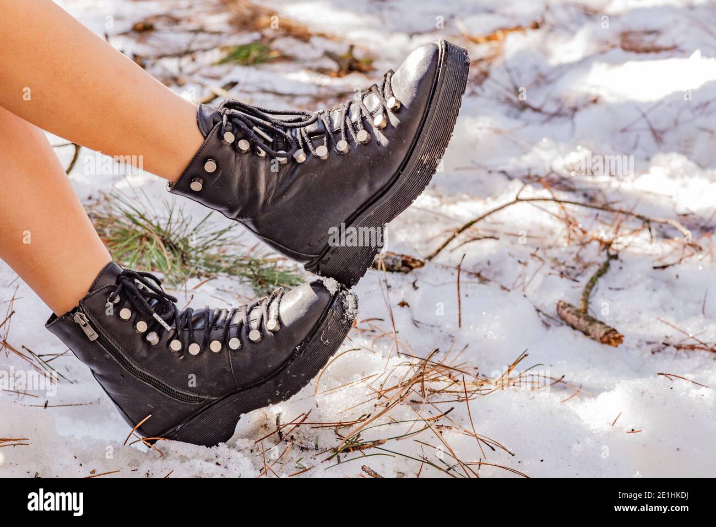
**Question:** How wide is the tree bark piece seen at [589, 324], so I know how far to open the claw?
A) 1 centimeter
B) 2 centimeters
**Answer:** B)

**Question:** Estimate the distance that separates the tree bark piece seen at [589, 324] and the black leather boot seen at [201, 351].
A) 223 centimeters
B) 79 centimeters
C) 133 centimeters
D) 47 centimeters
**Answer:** D)

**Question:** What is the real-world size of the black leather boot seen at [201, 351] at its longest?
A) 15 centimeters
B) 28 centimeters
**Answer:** B)

